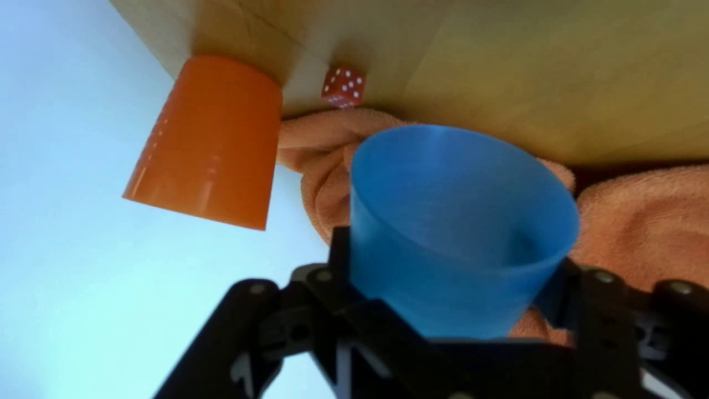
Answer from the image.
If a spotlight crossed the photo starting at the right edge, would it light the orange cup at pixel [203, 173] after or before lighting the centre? after
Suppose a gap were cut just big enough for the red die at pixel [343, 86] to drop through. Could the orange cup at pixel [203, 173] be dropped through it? no
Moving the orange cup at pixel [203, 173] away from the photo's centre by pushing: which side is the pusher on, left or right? right
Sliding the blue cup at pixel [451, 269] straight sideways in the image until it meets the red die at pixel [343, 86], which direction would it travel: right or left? left
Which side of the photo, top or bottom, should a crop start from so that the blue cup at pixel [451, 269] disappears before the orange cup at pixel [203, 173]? bottom
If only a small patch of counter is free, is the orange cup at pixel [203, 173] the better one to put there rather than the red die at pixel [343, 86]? no
